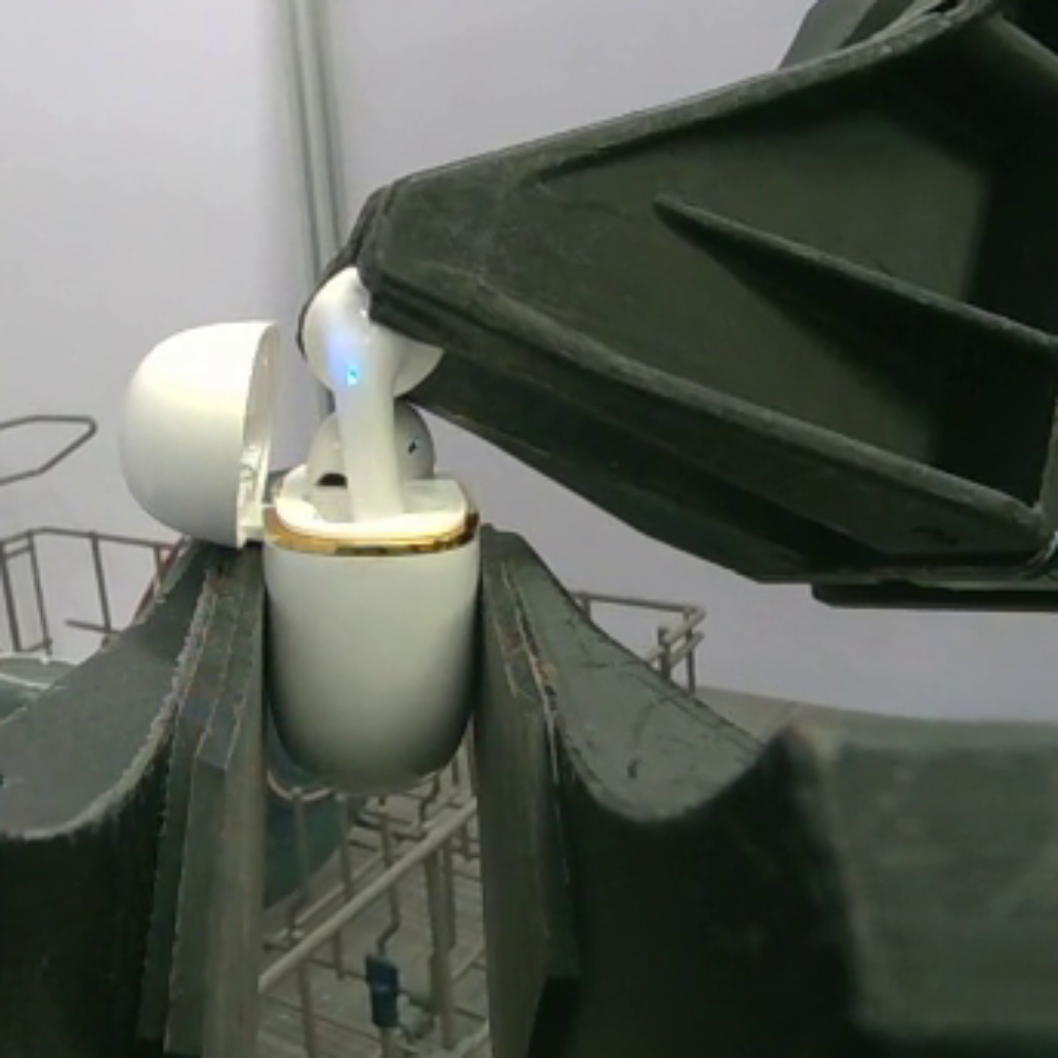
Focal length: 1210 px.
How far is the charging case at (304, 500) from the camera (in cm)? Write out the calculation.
True size ≈ 5.0 cm
Edge pixels: (202, 329), (454, 752)
Size in the image = √((454 − 202)² + (752 − 329)²) = 492 px
Distance = focal length × true size / size in the image = 1210 × 5.0 / 492 = 12.3 cm
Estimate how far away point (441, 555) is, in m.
0.116
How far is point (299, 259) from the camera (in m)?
1.047
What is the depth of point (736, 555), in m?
0.164
